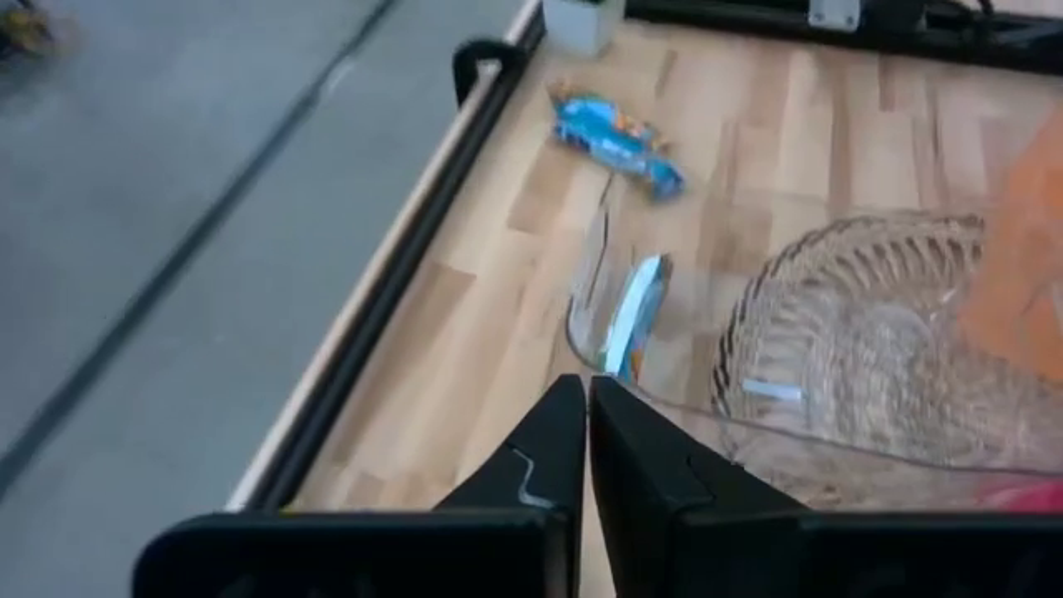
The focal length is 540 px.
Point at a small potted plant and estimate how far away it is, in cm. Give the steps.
Location: (570, 35)
Opposite edges: (547, 28), (617, 28)
Apparent size = 617 − 547 = 70 px
Real size ≈ 7.5 cm
Distance = focal length × real size / apparent size = 540 × 7.5 / 70 = 57.9 cm
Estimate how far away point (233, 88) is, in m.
1.968
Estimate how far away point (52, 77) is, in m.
2.076
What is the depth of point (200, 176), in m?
1.736
